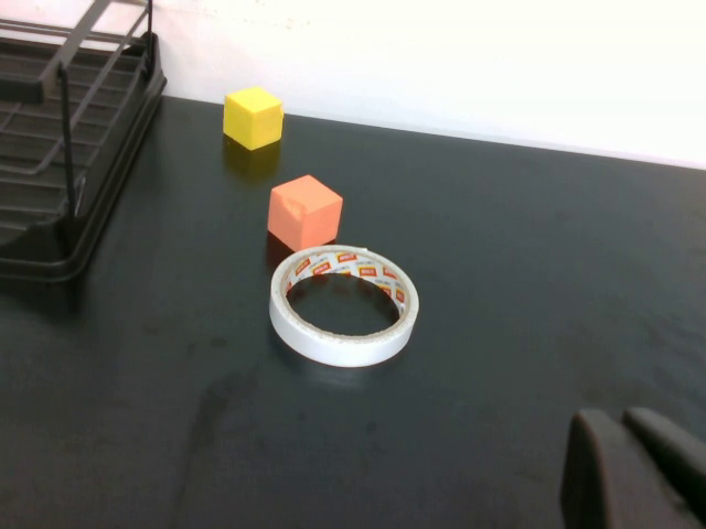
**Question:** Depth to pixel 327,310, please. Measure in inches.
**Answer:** Roughly 16.6 inches.

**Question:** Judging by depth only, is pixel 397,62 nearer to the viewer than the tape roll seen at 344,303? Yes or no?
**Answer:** no

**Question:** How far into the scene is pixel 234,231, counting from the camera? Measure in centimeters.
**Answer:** Depth: 46.8 centimeters.

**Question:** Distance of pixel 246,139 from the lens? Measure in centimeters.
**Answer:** I'd say 55.2 centimeters.

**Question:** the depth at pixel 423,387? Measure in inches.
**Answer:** The depth is 15.3 inches.

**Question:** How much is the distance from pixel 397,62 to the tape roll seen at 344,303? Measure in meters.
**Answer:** I'd say 0.273 meters.

